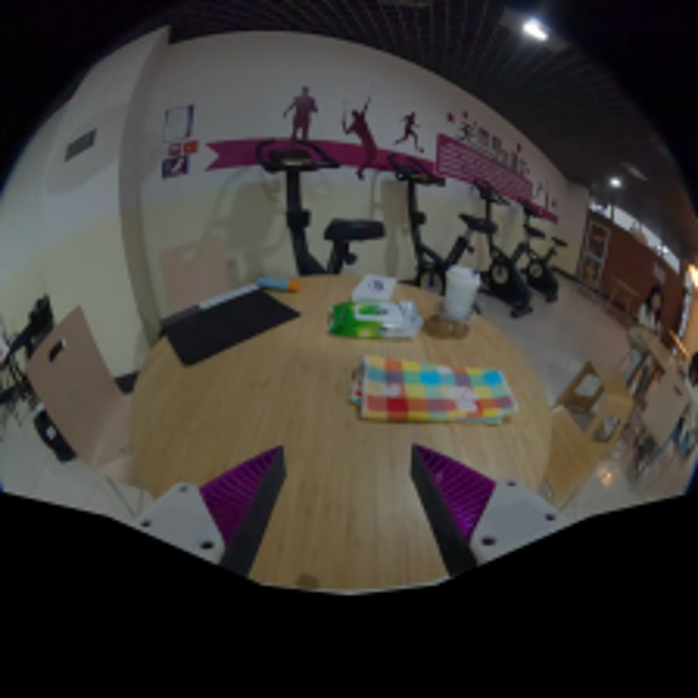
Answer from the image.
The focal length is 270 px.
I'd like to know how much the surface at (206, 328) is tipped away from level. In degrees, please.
4 degrees

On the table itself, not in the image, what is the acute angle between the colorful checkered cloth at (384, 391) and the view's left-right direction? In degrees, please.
4 degrees

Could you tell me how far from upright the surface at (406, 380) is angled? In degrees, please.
88 degrees

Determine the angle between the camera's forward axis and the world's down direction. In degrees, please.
55 degrees

